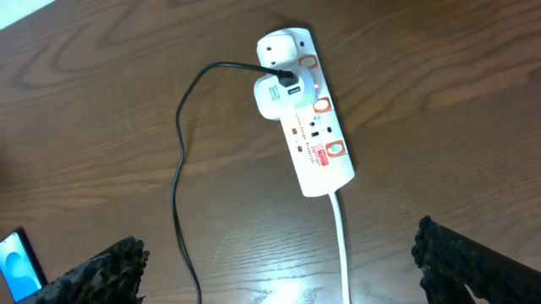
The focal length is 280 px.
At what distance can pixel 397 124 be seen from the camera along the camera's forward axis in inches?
12.87

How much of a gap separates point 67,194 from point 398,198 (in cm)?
50.9

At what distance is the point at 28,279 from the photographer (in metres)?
0.47

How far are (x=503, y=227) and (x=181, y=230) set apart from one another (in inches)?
15.74

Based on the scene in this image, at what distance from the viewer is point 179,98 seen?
0.40m

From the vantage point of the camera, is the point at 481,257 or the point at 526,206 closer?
the point at 481,257

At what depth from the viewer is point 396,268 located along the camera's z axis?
0.33 m

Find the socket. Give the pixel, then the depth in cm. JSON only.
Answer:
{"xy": [314, 136], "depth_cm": 32.6}

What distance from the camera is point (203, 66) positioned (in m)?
0.39

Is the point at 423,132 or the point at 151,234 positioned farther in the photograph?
the point at 151,234

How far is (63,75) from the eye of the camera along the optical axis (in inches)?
17.93

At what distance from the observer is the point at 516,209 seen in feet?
0.97

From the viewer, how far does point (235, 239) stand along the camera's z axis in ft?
1.24

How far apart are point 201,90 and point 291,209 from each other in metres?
0.21

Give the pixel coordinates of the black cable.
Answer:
(177,169)

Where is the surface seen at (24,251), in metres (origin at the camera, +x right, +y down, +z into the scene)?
(-0.418, 0.173, 0.468)

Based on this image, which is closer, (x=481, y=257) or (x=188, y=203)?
(x=481, y=257)

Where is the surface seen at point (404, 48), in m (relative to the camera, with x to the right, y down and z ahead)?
(0.163, -0.122, 0.326)

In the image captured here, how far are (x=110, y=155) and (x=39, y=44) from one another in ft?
0.80
